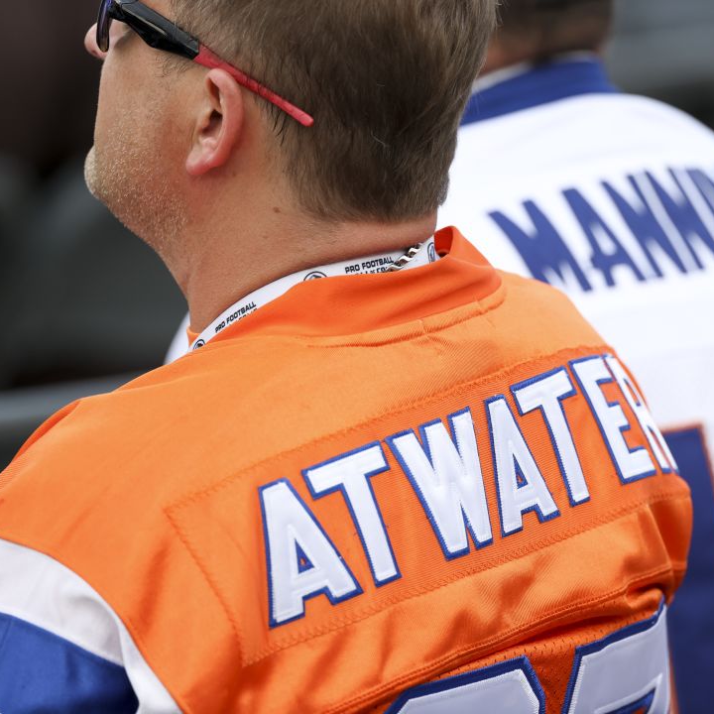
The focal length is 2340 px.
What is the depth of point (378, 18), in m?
1.229
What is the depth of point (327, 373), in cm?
118.7
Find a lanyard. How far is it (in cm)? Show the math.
Position in the image: (318, 272)
Edge pixels: (189, 346), (432, 244)
Apparent span = sqrt((432 - 189)^2 + (346 - 244)^2) = 264 px
Actual span: about 14.1 cm
Depth = focal length * actual span / apparent span = 2340 * 14.1 / 264 = 125.0 cm
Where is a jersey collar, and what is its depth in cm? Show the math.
Position in the image: (375, 297)
Edge pixels: (199, 349), (496, 271)
Apparent span = sqrt((496 - 199)^2 + (349 - 271)^2) = 307 px
Actual span: about 16.1 cm
Depth = focal length * actual span / apparent span = 2340 * 16.1 / 307 = 122.7 cm
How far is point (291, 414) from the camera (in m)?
1.171
